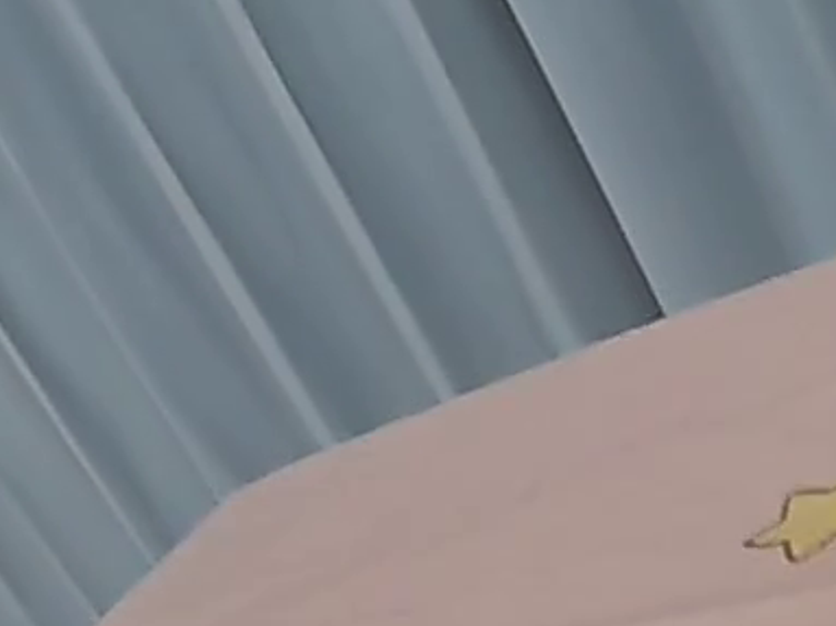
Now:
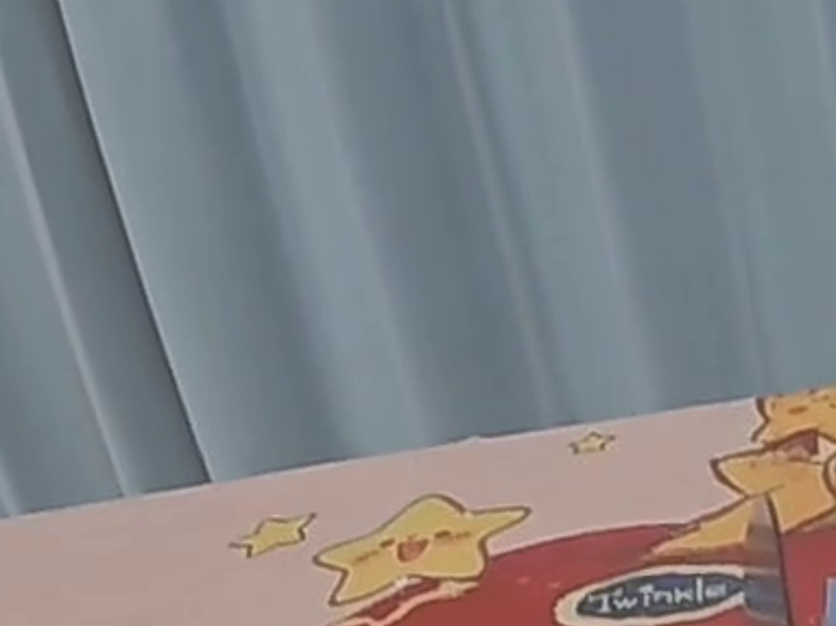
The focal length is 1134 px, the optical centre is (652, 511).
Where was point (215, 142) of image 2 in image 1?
[637, 0]
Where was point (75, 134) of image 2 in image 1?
[484, 23]
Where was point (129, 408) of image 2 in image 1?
[585, 299]
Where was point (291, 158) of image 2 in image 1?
out of view
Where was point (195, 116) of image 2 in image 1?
out of view
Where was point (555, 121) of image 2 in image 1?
out of view
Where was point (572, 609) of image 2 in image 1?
out of view
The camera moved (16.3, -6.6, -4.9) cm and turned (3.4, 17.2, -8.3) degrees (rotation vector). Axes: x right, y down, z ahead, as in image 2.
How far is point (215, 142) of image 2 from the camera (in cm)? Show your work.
Same point in image 1: (637, 0)
Lens distortion: too large to triangulate
Estimated depth ≈ 93.8 cm
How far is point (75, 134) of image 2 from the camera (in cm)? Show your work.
Same point in image 1: (484, 23)
Lens distortion: too large to triangulate
Estimated depth ≈ 93.7 cm
